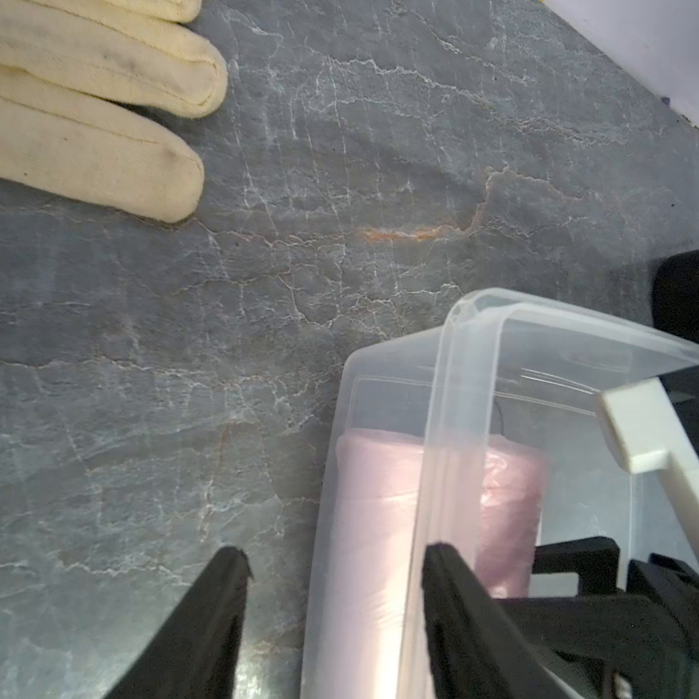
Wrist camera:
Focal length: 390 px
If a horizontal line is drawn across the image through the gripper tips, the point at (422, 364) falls above it.
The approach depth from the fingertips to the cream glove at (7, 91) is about 8.9 cm.
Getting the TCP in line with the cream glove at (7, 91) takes 10.5 cm left and 10.0 cm up.
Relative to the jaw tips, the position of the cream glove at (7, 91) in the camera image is higher.
